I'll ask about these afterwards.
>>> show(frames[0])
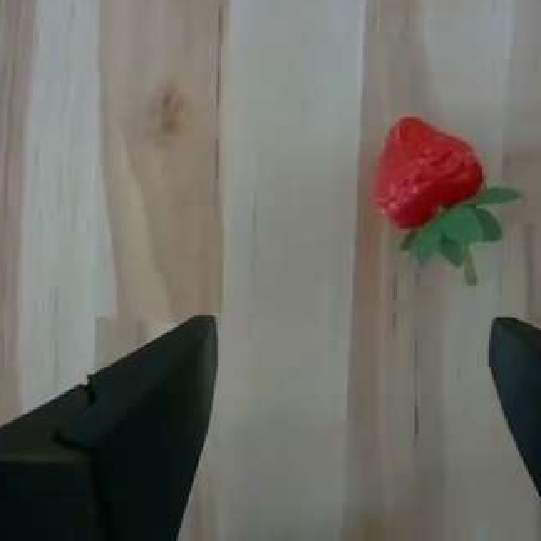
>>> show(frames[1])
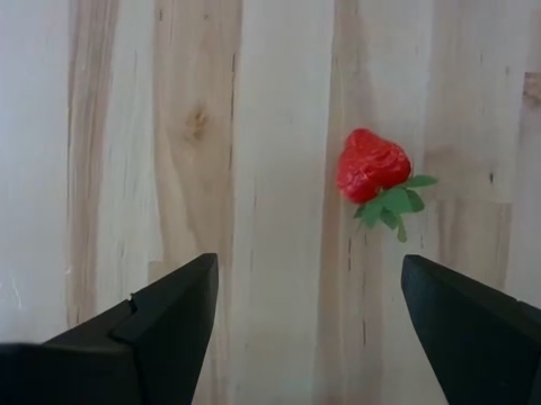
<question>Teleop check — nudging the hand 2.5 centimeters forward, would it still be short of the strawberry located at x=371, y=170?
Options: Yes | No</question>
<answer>Yes</answer>
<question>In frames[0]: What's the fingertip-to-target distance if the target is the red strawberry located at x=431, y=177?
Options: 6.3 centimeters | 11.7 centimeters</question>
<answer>6.3 centimeters</answer>
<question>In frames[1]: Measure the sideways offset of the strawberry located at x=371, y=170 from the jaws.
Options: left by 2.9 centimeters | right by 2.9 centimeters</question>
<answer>right by 2.9 centimeters</answer>
